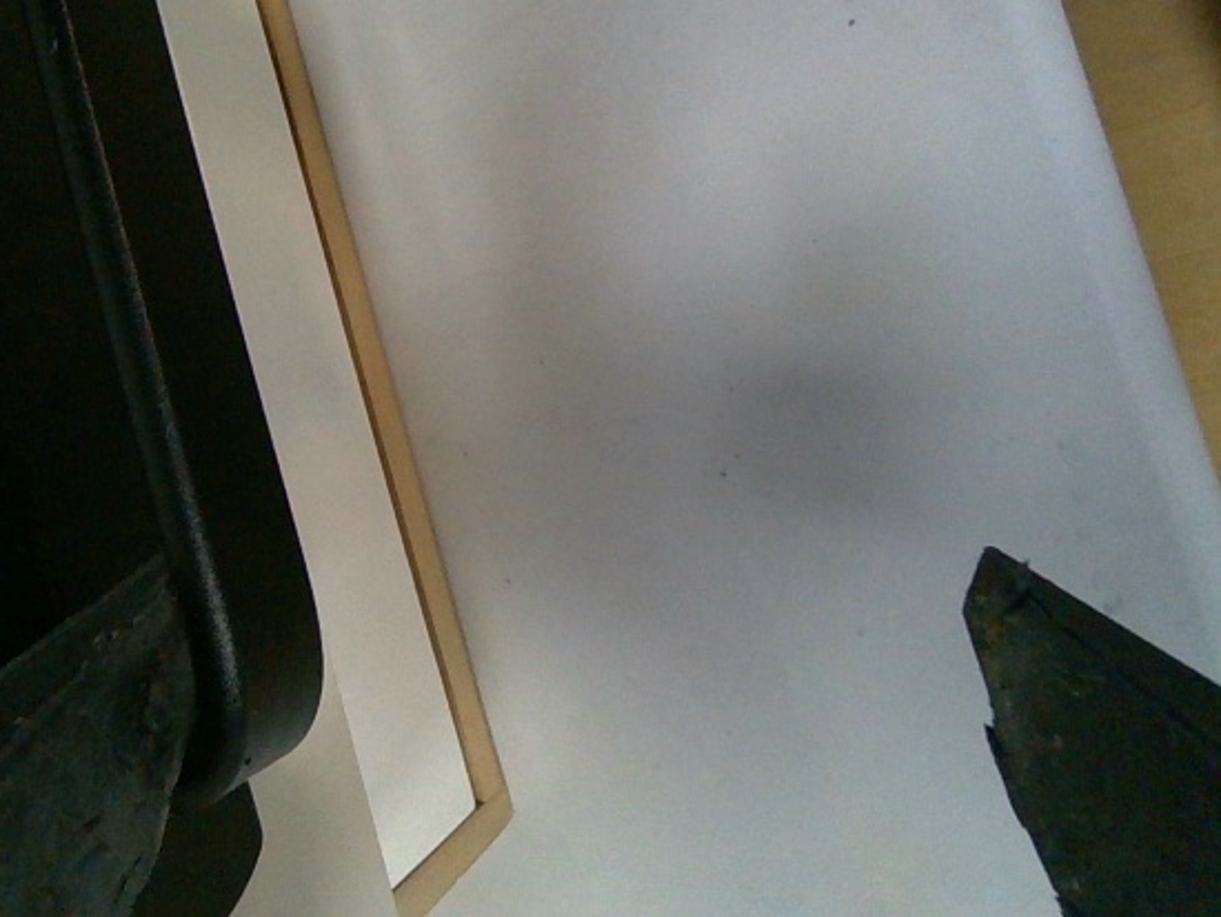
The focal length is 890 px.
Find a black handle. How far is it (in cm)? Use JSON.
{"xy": [92, 296], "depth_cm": 9.2}
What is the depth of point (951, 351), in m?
0.187
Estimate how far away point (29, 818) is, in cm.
7.0
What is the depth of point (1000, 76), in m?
0.177
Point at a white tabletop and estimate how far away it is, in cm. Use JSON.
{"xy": [733, 296], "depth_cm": 20.9}
